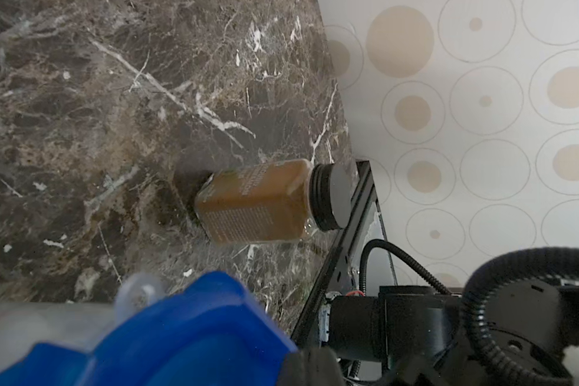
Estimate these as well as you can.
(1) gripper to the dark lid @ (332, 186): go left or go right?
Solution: Hmm, right.
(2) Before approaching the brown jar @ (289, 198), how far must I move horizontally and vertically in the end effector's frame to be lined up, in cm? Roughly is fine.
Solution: Shift 1 cm left and 6 cm down.
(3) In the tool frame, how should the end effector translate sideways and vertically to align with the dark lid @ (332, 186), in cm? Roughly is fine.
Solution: It's 2 cm right and 5 cm down.
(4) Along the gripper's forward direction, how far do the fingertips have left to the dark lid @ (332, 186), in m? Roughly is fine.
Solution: I'd say 0.16 m.
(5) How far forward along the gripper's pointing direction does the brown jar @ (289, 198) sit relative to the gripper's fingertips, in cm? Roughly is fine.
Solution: Roughly 15 cm.
